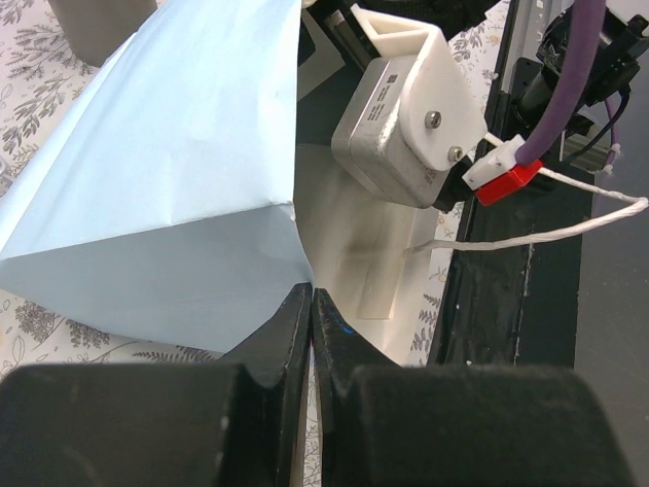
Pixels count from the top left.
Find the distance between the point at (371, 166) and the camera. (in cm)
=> 13.4cm
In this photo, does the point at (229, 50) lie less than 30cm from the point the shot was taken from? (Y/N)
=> Y
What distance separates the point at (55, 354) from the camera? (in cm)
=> 31.3cm
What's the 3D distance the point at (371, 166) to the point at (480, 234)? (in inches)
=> 12.7in
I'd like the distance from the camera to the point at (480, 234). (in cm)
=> 42.0cm
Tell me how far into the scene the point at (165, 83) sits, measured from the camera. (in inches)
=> 6.4in
